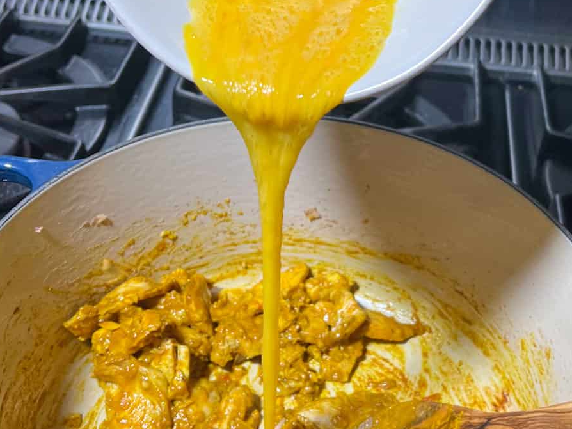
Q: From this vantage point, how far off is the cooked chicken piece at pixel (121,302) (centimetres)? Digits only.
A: 39.5
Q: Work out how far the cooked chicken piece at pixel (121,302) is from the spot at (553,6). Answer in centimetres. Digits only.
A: 23.5
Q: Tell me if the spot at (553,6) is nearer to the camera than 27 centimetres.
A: no
